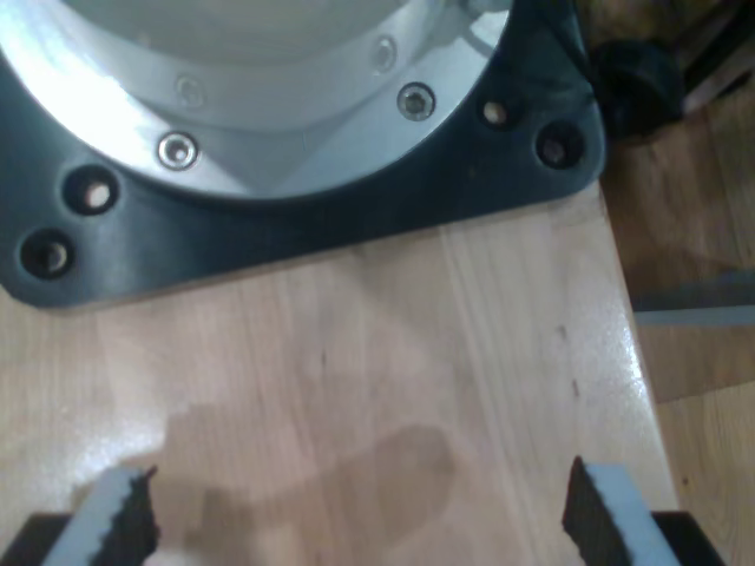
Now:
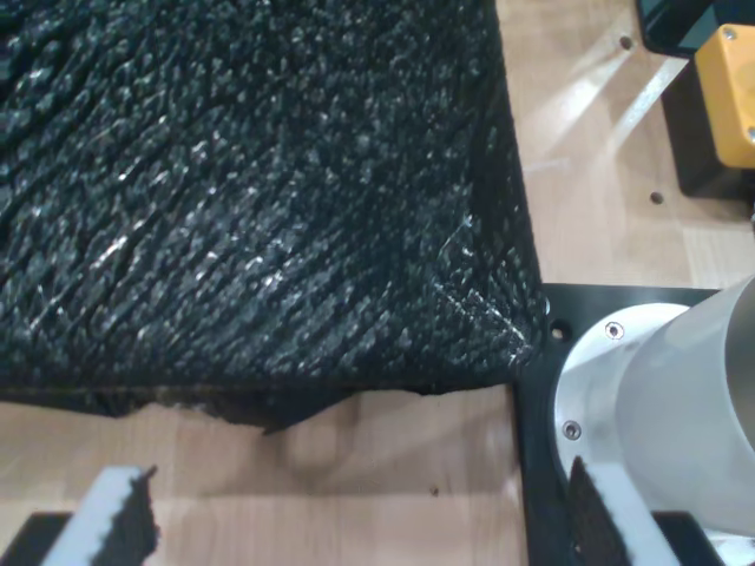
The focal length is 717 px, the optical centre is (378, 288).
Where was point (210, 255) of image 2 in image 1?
out of view
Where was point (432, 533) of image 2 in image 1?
out of view
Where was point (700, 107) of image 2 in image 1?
out of view
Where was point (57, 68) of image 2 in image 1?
out of view
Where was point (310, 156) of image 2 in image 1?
out of view
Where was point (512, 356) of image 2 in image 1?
out of view
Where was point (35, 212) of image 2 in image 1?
out of view
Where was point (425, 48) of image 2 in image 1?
out of view
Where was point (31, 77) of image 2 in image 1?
out of view
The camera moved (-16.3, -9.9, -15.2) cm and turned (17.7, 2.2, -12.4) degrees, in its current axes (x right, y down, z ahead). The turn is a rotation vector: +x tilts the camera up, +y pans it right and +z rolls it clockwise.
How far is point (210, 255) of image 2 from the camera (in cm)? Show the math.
In image 1: out of view, so can't triangulate
Depth ≈ 23.4 cm
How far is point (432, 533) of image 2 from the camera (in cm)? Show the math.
In image 1: out of view, so can't triangulate
Depth ≈ 31.6 cm
